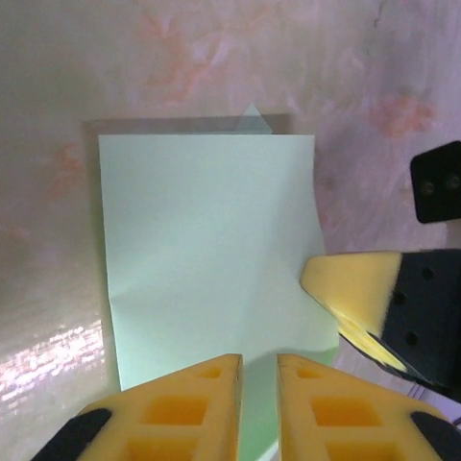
Is the thin pale mint-green paper sheet at x=212, y=230 beyond where the jaws end up after a 100 millimeters advance along their pointing direction?
Answer:
no
To get the tool pointing straight at the thin pale mint-green paper sheet at x=212, y=230, which way do I go and by how much? Tell me briefly.
Answer:
Approximately 18 millimeters left and 2 millimeters up.
